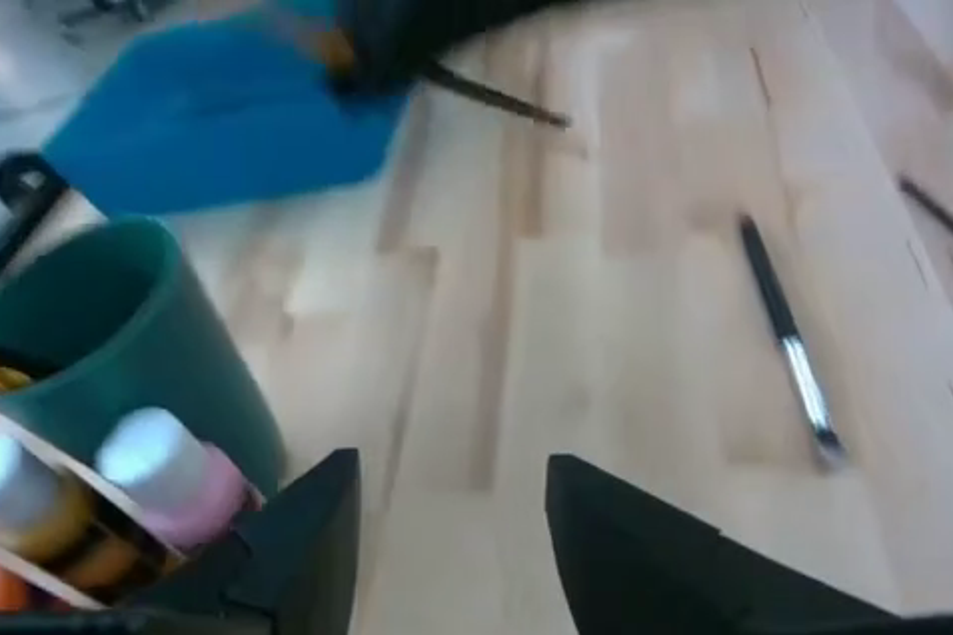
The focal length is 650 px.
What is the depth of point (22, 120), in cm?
315.7
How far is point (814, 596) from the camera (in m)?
0.061
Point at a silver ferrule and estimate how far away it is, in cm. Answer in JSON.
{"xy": [796, 352], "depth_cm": 25.7}
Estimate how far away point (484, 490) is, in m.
0.264
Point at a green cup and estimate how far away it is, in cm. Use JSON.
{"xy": [102, 310], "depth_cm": 25.9}
